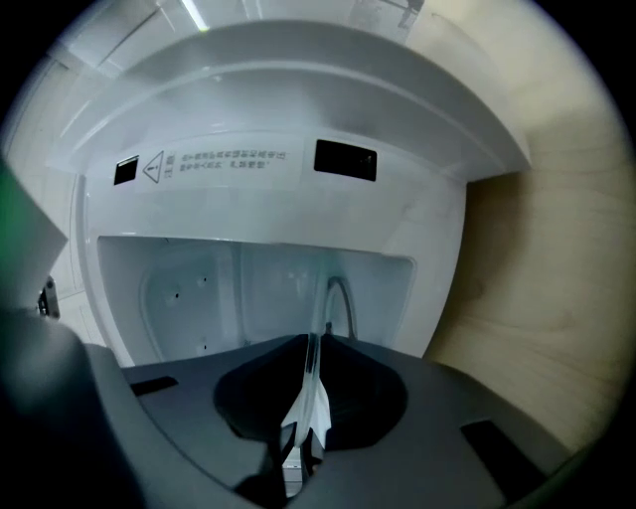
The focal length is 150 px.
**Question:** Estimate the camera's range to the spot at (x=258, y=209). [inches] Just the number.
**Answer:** 2.2

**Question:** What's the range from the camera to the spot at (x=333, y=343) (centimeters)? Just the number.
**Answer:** 8.5

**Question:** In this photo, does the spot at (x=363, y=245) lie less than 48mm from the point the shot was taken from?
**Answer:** No.

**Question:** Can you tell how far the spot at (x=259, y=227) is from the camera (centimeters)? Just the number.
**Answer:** 5.7

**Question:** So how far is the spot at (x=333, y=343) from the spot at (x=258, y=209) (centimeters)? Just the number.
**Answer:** 8.4

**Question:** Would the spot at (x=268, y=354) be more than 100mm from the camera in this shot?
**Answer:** No.

